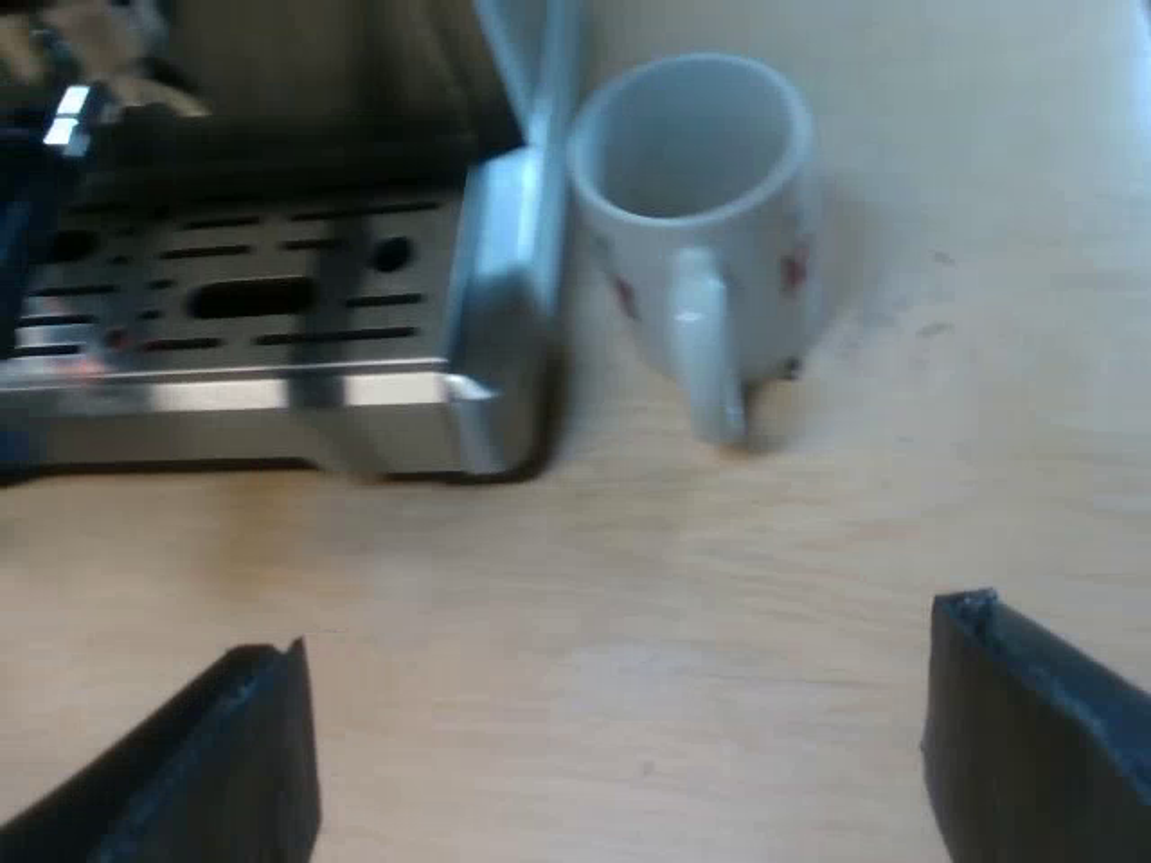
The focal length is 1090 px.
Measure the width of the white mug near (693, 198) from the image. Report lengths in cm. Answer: about 8.0 centimetres
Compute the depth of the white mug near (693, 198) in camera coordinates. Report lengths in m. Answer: about 0.439 metres
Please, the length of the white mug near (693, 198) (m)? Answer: about 0.142 metres
